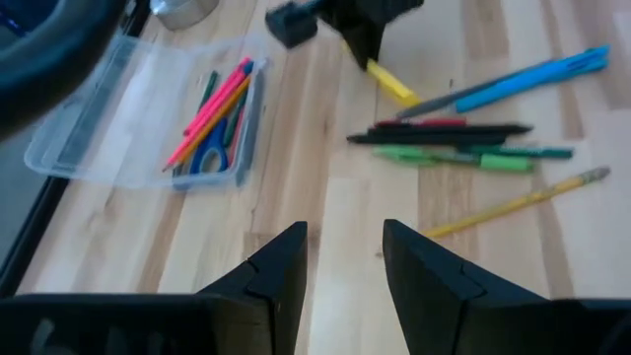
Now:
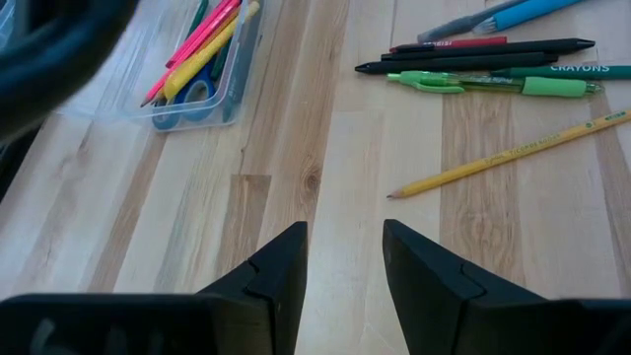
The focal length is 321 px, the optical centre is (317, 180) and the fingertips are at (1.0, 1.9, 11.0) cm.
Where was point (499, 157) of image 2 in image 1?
[463, 222]
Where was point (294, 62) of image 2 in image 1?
[294, 131]
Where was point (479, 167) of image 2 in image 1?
[448, 229]
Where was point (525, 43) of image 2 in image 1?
[480, 125]
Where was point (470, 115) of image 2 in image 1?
[440, 185]
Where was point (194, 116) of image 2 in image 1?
[210, 181]
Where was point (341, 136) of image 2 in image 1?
[336, 199]
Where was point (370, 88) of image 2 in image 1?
[358, 158]
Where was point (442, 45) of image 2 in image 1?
[416, 124]
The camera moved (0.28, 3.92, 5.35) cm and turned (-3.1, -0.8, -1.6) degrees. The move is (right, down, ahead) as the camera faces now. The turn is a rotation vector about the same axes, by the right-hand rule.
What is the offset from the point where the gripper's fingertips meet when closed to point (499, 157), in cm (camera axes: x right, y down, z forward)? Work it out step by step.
Same point in image 1: (463, 222)
Lens distortion: small
Corrected for the turn = (463, 222) rotated by (3.1, 0.8, 1.6) degrees = (467, 209)
Disparity in y = 209 - 157 = 52 px
Pixels from centre = 209 - 180 = 29 px
Depth = (focal length * move down - pixels from centre * move ahead) / disparity = (321 * 3.92 - 29 * 5.35) / 52 = (1258.32 - 155.15) / 52 = 1103.17 / 52 = 21.2 cm
Right of the camera = (x - centre x) * depth / focal length = (499 - 317) * 21.2 / 321 = 12.0 cm
Down from the camera = (y - centre y) * depth / focal length = (157 - 180) * 21.2 / 321 = -1.5 cm
From the fingertips = (right, down, depth) - fingertips = (12.0, -1.5, 21.2) - (1.0, 1.9, 11.0) = (11.0, -3.4, 10.2) cm
Is that point where the fingertips would close? no
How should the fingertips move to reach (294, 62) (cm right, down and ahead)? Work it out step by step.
Same point in image 1: (294, 131)
Lens distortion: small
Corrected for the turn = (294, 131) rotated by (3.1, 0.8, 1.6) degrees = (300, 113)
Disparity in y = 113 - 62 = 51 px
Pixels from centre = 113 - 180 = -67 px
Depth = (focal length * move down - pixels from centre * move ahead) / disparity = (321 * 3.92 - (-67) * 5.35) / 51 = (1258.32 - (-358.45)) / 51 = 1616.77 / 51 = 31.7 cm
Right of the camera = (x - centre x) * depth / focal length = (294 - 317) * 31.7 / 321 = -2.3 cm
Down from the camera = (y - centre y) * depth / focal length = (62 - 180) * 31.7 / 321 = -11.7 cm
From the fingertips = (right, down, depth) - fingertips = (-2.3, -11.7, 31.7) - (1.0, 1.9, 11.0) = (-3.3, -13.6, 20.7) cm
Is that point where the fingertips would close? no
